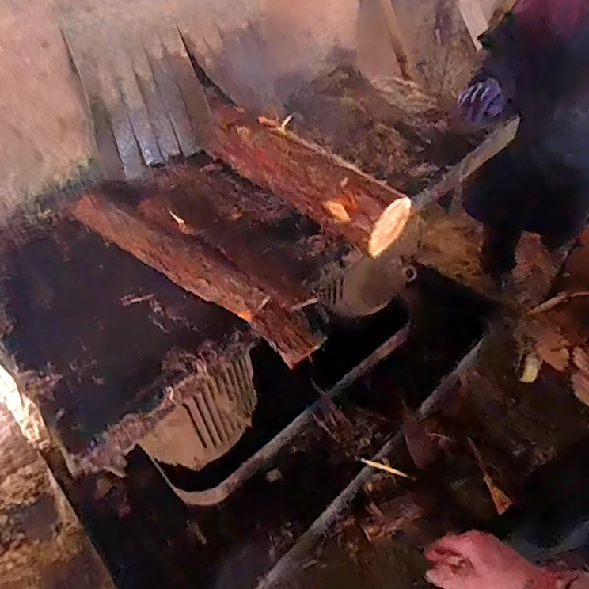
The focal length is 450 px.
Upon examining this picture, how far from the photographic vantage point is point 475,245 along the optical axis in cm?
193.1

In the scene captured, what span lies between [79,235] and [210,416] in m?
0.466

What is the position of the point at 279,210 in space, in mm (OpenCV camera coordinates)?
(-28, -160, 861)

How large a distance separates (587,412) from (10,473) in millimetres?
1726

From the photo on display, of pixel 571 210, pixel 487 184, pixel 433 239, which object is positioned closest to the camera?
pixel 571 210

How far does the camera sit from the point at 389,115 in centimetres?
108.6

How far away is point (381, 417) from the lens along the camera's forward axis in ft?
4.467

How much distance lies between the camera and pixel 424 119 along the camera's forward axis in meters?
1.104

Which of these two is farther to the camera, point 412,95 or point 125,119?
point 412,95

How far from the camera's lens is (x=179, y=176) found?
94.0 cm

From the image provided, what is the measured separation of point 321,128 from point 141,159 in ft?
1.403

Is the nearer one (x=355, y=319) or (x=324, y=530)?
(x=324, y=530)

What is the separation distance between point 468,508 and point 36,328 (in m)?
1.217

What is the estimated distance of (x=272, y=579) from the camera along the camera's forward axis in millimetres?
1140

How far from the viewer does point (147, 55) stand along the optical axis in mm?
866

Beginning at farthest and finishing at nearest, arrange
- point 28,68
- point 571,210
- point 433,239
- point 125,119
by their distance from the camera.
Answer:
1. point 433,239
2. point 571,210
3. point 125,119
4. point 28,68

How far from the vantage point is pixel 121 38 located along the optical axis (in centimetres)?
82.6

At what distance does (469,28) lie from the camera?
189.1cm

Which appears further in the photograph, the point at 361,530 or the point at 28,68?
the point at 361,530

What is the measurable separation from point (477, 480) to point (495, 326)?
1.773 ft

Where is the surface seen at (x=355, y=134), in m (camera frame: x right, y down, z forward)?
(0.142, -0.376, 1.051)

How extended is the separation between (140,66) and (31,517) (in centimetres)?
127.2

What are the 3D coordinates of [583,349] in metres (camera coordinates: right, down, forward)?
(0.799, 0.152, 1.237)
